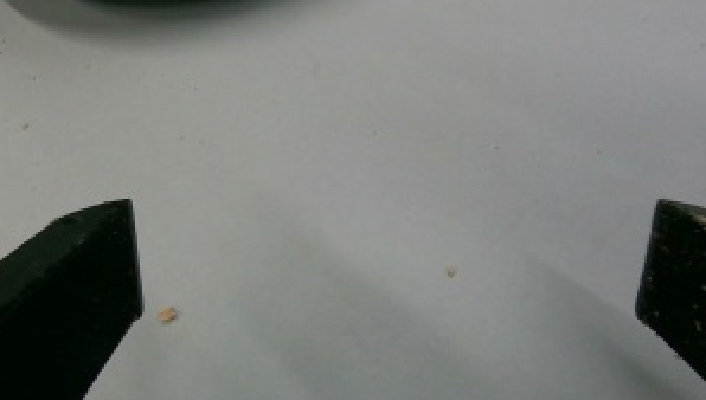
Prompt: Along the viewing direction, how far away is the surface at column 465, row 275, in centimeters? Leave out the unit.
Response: 12.2

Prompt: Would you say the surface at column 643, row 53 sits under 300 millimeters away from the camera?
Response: Yes.

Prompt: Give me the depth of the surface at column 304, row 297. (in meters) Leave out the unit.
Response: 0.124

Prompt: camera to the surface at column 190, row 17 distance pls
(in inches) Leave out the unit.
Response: 7.2

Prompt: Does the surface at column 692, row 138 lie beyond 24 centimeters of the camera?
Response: No.

